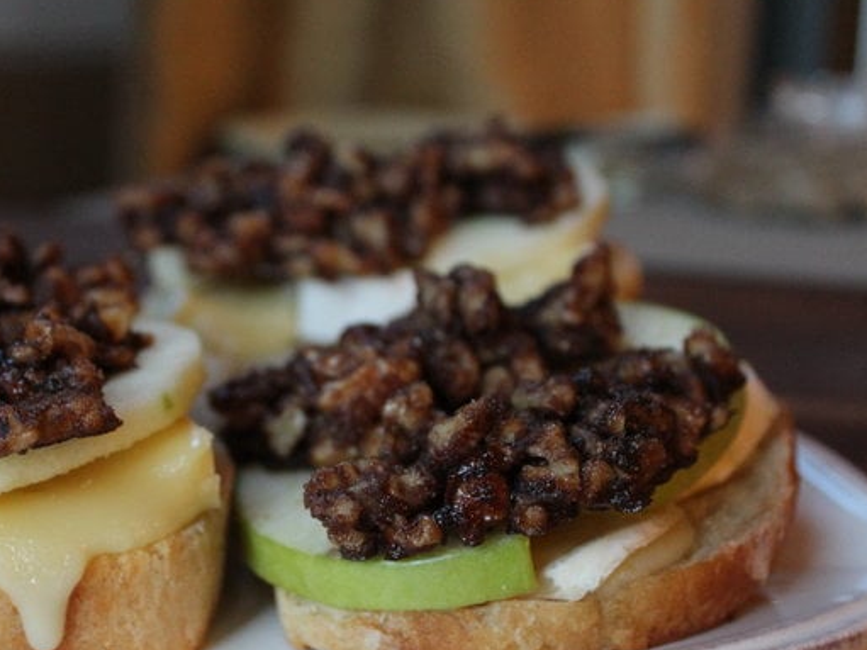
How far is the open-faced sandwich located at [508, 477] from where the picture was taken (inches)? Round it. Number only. 11
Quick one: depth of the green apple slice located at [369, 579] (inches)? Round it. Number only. 11
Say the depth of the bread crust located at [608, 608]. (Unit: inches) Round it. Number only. 11
